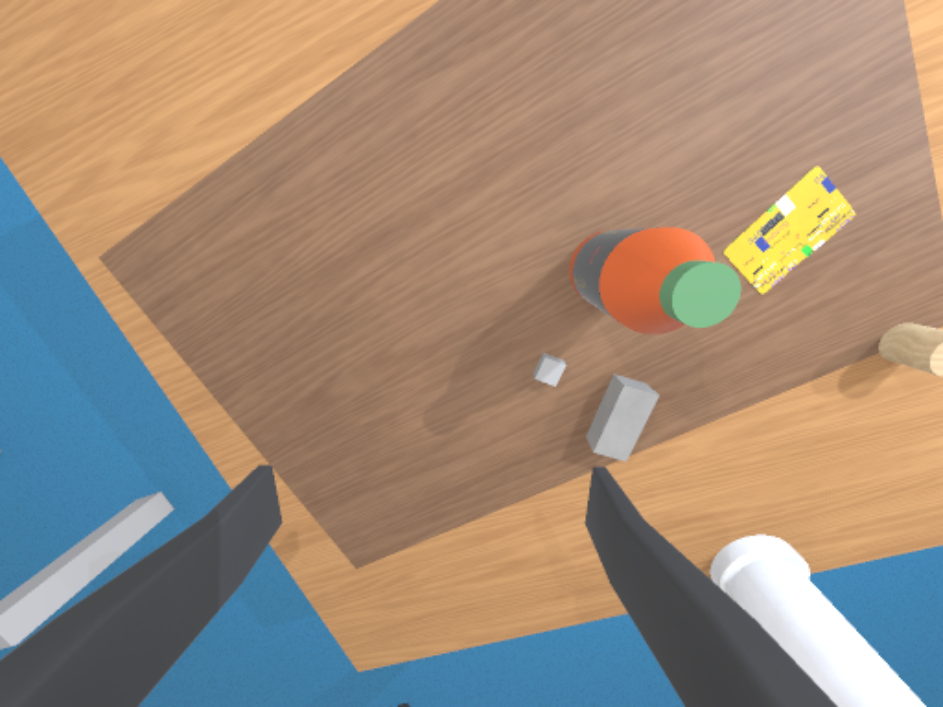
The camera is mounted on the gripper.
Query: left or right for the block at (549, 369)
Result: Right.
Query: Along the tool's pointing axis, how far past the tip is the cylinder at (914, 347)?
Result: The cylinder at (914, 347): 177 mm.
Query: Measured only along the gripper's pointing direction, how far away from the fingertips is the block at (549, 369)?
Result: 207 mm in the pointing direction.
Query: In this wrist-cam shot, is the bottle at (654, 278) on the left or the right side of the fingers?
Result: It's right for the bottle at (654, 278).
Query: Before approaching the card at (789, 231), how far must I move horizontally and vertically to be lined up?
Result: Adjust 271 mm right and 85 mm up.
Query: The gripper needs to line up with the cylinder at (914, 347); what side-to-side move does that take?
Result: 371 mm right, roughly.
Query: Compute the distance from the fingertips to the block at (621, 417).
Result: About 251 mm.
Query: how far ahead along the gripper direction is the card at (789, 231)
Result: Estimated 208 mm.
